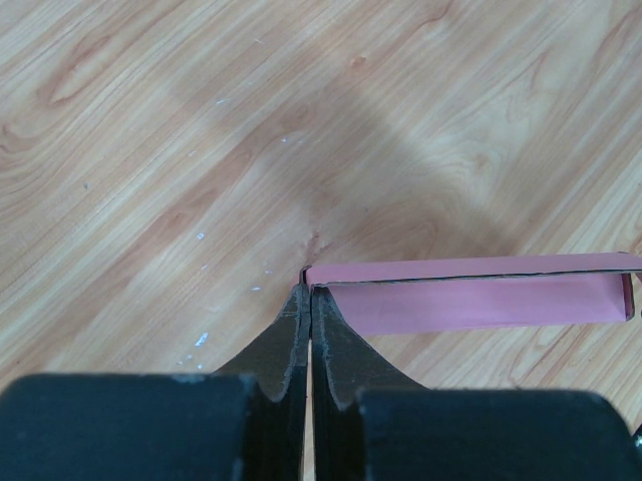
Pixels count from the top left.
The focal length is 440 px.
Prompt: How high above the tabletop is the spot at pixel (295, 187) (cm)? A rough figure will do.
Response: It's 0 centimetres up.

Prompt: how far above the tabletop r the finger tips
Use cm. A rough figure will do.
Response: The drop is 8 centimetres.

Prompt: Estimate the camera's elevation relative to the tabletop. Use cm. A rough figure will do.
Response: It's 23 centimetres up.

